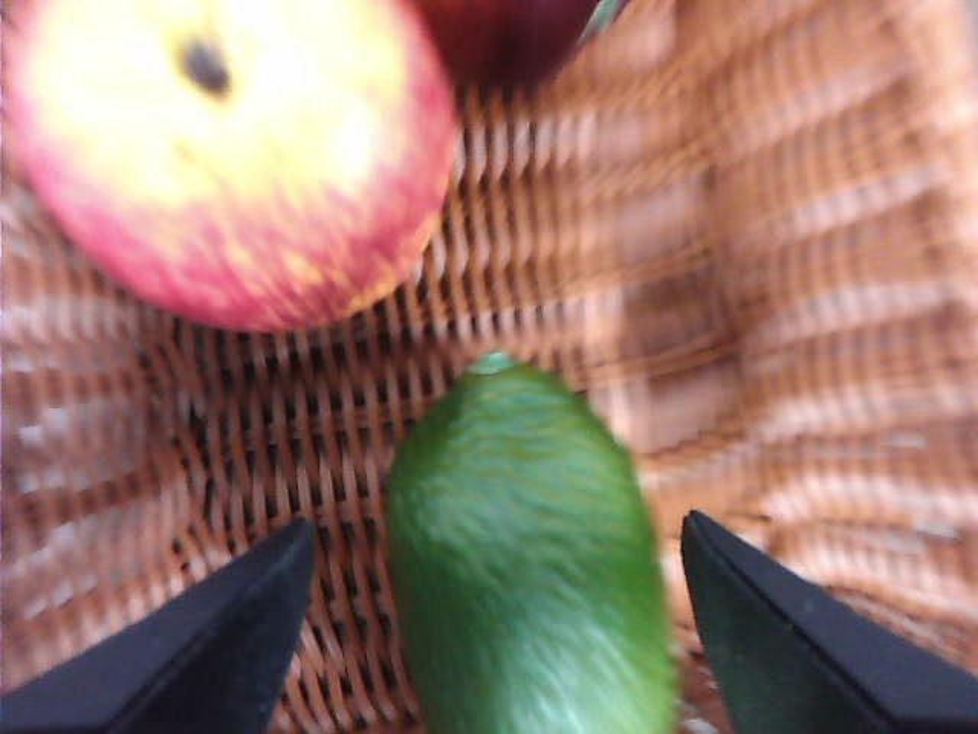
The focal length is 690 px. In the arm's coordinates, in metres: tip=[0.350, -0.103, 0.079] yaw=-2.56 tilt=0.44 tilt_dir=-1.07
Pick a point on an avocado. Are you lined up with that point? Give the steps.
Avocado: at (527, 558)
Going straight down, the gripper lands at: (506, 534)
Gap right in the image ≈ 0.004 m
Gap up in the image ≈ -0.003 m
Image right, in the arm's axes = (cos(yaw), sin(yaw)) = (cos(-2.56), sin(-2.56)) = (-0.836, -0.549)
Image up, in the arm's axes = (-sin(yaw), cos(yaw)) = (0.549, -0.836)
Move = gap right × image right + gap up × image up = 0.004 × (-0.836, -0.549) + (-0.003) × (0.549, -0.836) = (-0.005, 0.000) m
New position = tip + move = (0.350, -0.103) + (-0.005, 0.000) = (0.345, -0.103) m
Distance to move = √((-0.005)² + 0.000²) = 0.005 m
Lined up (within 0.02 m)? 0.005 < 0.02, so yes
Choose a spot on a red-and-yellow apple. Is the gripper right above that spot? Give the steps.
Red-and-yellow apple: at (216, 153)
Going straight down, the gripper lands at: (506, 534)
Gap right in the image ≈ -0.043 m
Gap up in the image ≈ 0.060 m
Image right, in the arm's axes = (cos(yaw), sin(yaw)) = (cos(-2.56), sin(-2.56)) = (-0.836, -0.549)
Image up, in the arm's axes = (-sin(yaw), cos(yaw)) = (0.549, -0.836)
Move = gap right × image right + gap up × image up = -0.043 × (-0.836, -0.549) + 0.060 × (0.549, -0.836) = (0.069, -0.027) m
New position = tip + move = (0.350, -0.103) + (0.069, -0.027) = (0.419, -0.130) m
Distance to move = √(0.069² + (-0.027)²) = 0.074 m
Lined up (within 0.02 m)? 0.074 ≥ 0.02, so no
